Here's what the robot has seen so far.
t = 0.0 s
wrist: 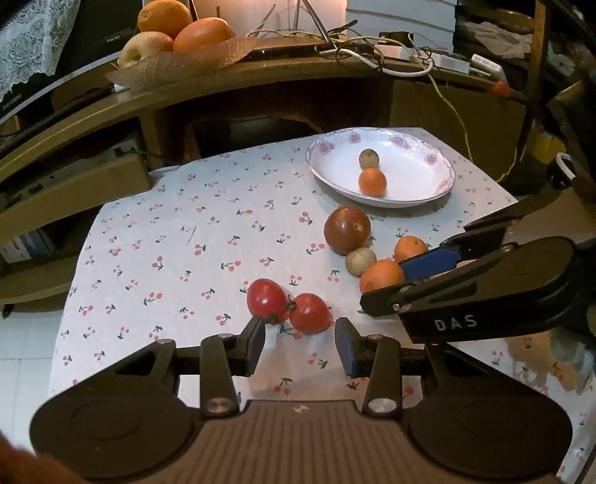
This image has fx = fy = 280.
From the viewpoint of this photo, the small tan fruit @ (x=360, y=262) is 22.4 centimetres away.
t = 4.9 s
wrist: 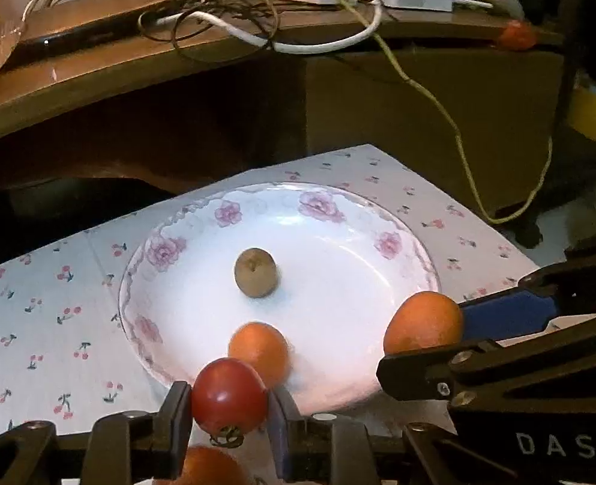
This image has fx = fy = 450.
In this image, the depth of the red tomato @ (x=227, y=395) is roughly 13.5 centimetres.
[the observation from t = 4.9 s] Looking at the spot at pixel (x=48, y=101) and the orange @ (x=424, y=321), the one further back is the spot at pixel (x=48, y=101).
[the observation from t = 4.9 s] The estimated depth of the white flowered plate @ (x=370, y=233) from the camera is 30.2 centimetres.
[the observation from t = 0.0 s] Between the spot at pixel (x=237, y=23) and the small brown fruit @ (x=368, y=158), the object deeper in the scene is the spot at pixel (x=237, y=23).
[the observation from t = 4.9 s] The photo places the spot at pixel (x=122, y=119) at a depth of 40.1 centimetres.
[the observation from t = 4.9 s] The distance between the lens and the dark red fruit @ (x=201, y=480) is 15.7 centimetres.
